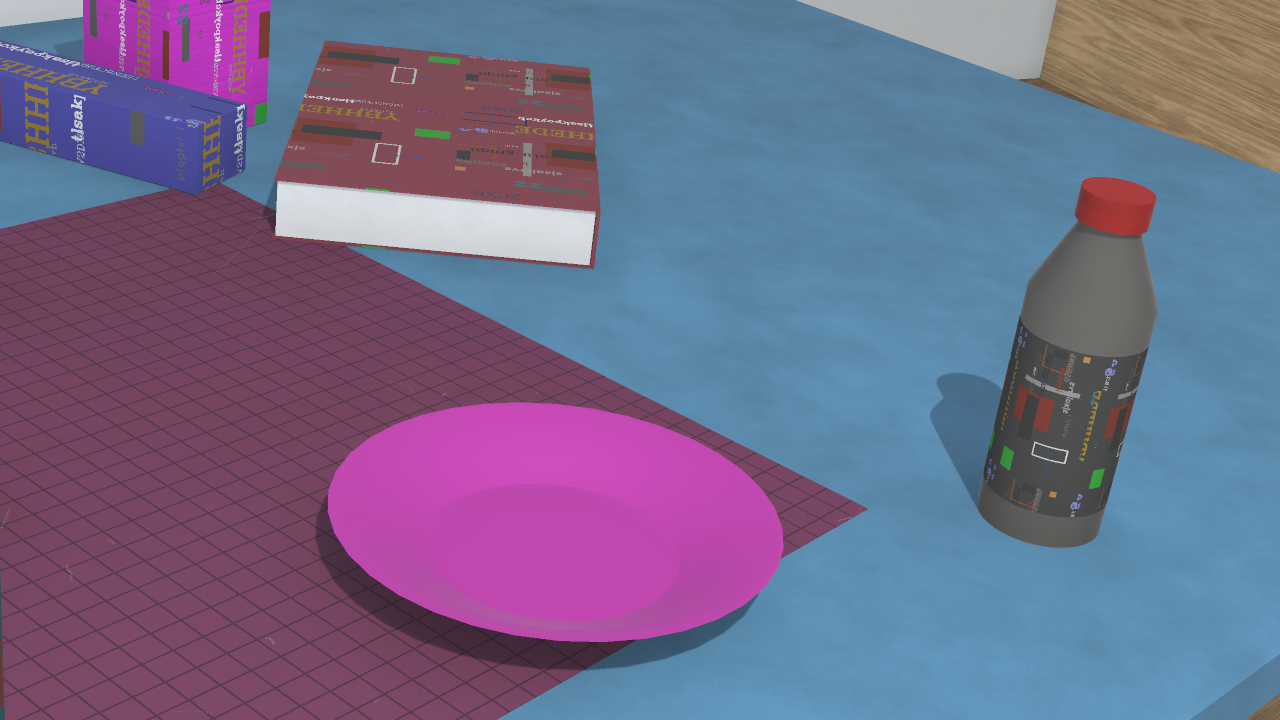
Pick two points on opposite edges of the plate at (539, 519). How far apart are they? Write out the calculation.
Real span ≈ 17.6 cm
Edge pixels: (328, 493), (782, 550)
Span in the image = √((782 − 328)² + (550 − 493)²) = 458 px
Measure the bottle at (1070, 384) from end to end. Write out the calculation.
Real span ≈ 15.7 cm
Edge pixels: (1031, 543), (1122, 179)
Span in the image = √((1122 − 1031)² + (543 − 179)²) = 375 px
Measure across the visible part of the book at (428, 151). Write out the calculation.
Real span ≈ 17.0 cm
Edge pixels: (289, 138), (597, 167)
Span in the image = √((597 − 289)² + (167 − 138)²) = 309 px
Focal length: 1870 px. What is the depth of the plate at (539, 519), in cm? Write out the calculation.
Distance from the camera = focal length × real span / span in the image = 1870 × 17.6 / 458 = 71.9 cm
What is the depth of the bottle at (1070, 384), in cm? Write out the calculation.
Distance from the camera = focal length × real span / span in the image = 1870 × 15.7 / 375 = 78.3 cm
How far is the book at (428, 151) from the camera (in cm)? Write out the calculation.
Distance from the camera = focal length × real span / span in the image = 1870 × 17.0 / 309 = 102.9 cm
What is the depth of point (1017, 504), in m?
0.79
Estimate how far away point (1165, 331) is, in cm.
101.6
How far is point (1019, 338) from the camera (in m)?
0.77
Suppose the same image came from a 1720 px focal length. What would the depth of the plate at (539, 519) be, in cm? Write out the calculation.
Distance from the camera = focal length × real span / span in the image = 1720 × 17.6 / 458 = 66.1 cm
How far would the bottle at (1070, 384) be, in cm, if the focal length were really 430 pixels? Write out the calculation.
Distance from the camera = focal length × real span / span in the image = 430 × 15.7 / 375 = 18.0 cm
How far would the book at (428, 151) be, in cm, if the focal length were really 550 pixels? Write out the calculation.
Distance from the camera = focal length × real span / span in the image = 550 × 17.0 / 309 = 30.3 cm
